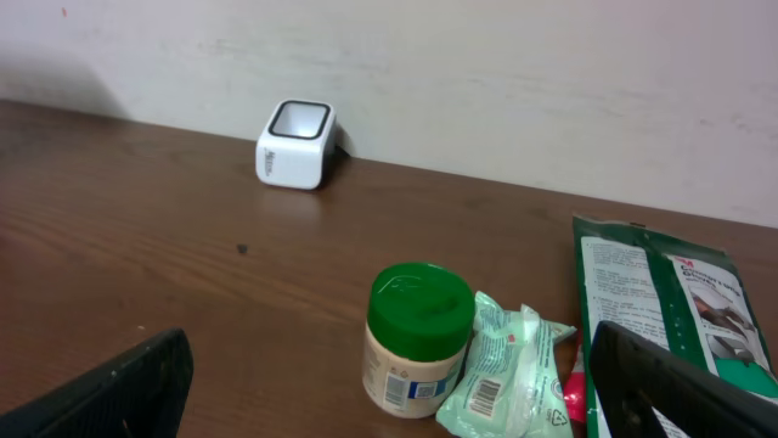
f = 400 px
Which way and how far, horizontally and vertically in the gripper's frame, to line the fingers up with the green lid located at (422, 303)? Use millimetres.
Right 21 millimetres, then down 73 millimetres
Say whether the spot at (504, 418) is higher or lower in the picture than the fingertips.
Lower
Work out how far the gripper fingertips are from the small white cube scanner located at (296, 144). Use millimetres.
Approx. 443 millimetres
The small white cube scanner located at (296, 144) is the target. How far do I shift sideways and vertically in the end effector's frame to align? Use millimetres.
Left 117 millimetres, then down 53 millimetres
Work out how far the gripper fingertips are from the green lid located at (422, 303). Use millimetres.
Approx. 143 millimetres
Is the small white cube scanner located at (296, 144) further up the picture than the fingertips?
Yes
